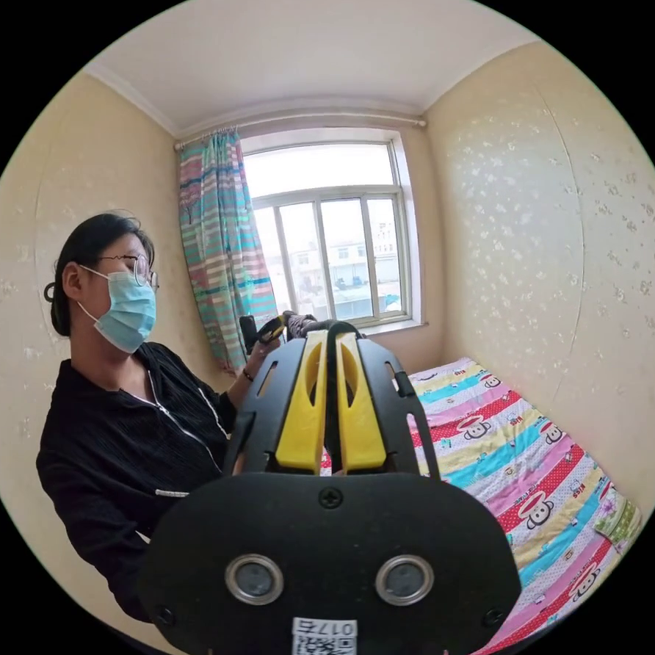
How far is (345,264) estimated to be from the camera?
2490 millimetres

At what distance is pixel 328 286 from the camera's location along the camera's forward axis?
8.188 ft

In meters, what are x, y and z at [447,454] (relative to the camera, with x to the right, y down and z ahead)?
(0.853, 0.888, 1.131)

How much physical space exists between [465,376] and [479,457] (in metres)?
1.023

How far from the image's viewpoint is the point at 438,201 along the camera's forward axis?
209.6cm

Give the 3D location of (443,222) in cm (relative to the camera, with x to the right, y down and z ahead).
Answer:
(144.8, -132.5, 215.5)

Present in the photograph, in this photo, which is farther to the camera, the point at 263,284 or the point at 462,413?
the point at 263,284

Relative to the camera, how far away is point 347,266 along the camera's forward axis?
8.198 ft

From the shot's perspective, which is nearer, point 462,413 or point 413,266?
point 462,413

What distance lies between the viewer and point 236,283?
1.973 metres

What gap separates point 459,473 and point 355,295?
2190 millimetres

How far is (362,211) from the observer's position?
91.42 inches

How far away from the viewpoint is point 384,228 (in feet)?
7.945

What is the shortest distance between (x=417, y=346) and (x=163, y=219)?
330.4cm

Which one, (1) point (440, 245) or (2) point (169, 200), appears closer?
(2) point (169, 200)

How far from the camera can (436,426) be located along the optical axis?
1.386m

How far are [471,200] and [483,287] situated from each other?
94.8 centimetres

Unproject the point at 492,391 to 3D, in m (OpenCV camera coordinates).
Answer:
(1.580, 0.592, 1.526)

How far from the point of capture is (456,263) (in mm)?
2127

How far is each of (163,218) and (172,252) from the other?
0.372m

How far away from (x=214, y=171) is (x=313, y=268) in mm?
1591
